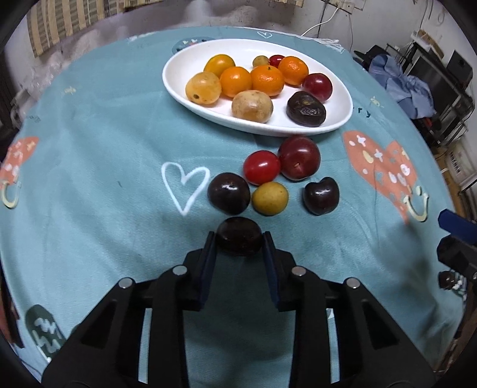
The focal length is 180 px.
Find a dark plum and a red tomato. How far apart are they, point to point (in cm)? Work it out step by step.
Dark plum: at (229, 193), depth ≈ 12.6 cm
Red tomato: at (261, 167), depth ≈ 13.9 cm
Difference across the image ≈ 3.1 cm
Depth difference = 13.9 − 12.6 = 1.3 cm
Distance = √(difference across the image² + depth difference²) = √(3.1² + 1.3²) = 3.4 cm
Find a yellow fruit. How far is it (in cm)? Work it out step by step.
Pixel: (270, 198)
Edges: (252, 205), (288, 193)
Apparent size = √((288 − 252)² + (205 − 193)²) = 38 px
True size ≈ 2.8 cm
Depth = focal length × true size / apparent size = 180 × 2.8 / 38 = 13.3 cm
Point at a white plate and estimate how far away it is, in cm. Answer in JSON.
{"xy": [185, 63], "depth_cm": 21.0}
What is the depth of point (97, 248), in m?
0.112
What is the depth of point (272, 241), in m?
0.106
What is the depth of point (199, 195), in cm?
14.5
